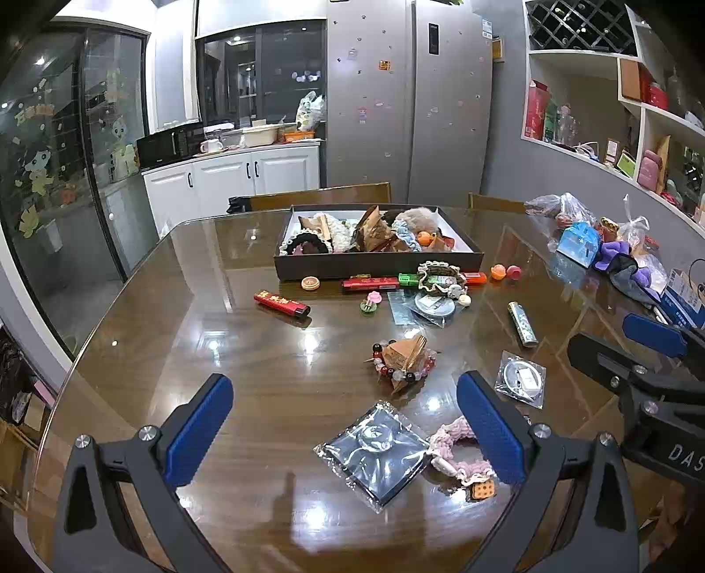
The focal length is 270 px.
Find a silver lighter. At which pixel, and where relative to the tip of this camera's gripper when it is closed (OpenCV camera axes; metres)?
[522, 323], offset (0.232, 0.002, 0.169)

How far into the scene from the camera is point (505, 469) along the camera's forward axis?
60mm

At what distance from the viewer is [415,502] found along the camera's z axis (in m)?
0.160

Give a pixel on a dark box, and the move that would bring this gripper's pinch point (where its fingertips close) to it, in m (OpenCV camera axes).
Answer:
(379, 265), offset (0.048, -0.077, 0.251)

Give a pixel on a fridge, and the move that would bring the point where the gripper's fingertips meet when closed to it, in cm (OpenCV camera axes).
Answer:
(410, 102), offset (32.7, -101.2, 96.2)

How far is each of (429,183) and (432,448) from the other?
1465 mm

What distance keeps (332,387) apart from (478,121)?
5.173 feet

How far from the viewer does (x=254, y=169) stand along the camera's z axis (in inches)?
62.97

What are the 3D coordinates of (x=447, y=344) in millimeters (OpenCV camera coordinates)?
(118, 58, 296)

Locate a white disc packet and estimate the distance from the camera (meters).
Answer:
[520, 379], 0.239 meters

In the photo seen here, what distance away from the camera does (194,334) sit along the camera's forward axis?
0.305 m

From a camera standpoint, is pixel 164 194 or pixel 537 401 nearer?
pixel 537 401

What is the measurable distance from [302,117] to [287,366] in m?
1.844

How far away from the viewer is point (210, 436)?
0.271ft

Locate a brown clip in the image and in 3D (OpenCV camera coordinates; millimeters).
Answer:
(403,359), at (51, 58, 233)

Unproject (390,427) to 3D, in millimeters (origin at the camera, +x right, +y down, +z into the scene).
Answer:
(38, 114, 211)

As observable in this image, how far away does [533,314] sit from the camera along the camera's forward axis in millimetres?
333

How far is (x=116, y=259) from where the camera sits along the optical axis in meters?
1.363

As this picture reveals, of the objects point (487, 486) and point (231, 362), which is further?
point (231, 362)

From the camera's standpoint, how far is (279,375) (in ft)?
0.864

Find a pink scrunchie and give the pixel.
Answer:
[463, 459]

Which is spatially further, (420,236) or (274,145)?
(274,145)

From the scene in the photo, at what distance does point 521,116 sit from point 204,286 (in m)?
1.546
